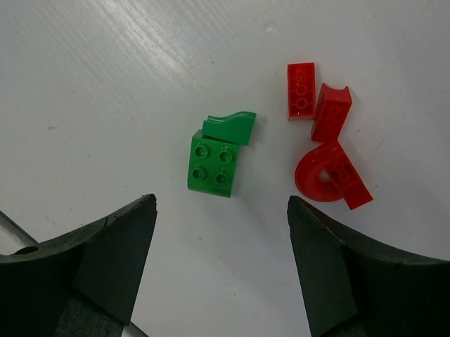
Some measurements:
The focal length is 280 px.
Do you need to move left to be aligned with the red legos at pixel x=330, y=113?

no

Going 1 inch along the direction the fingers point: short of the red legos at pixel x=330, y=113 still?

yes

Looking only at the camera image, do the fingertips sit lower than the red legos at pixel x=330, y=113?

yes

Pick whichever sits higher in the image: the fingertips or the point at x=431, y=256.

the fingertips

